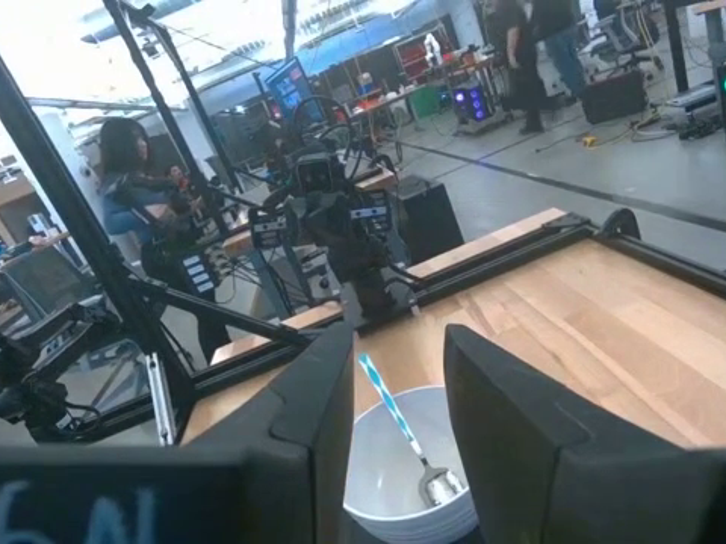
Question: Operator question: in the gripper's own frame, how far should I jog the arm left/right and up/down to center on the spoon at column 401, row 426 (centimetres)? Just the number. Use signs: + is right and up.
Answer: (3.1, -25.1)

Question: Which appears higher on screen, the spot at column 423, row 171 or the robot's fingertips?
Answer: the spot at column 423, row 171

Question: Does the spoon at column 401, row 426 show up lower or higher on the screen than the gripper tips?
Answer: lower

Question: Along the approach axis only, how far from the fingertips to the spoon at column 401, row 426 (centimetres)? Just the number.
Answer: 29.2

